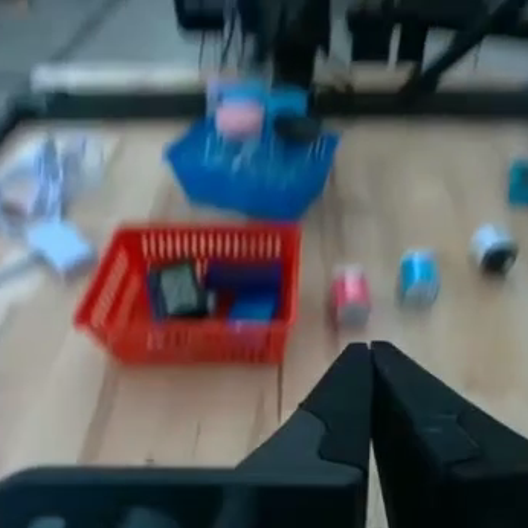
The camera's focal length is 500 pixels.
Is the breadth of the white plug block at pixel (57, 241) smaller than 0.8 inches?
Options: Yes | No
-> No
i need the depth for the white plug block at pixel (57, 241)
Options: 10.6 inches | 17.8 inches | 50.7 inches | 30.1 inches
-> 17.8 inches
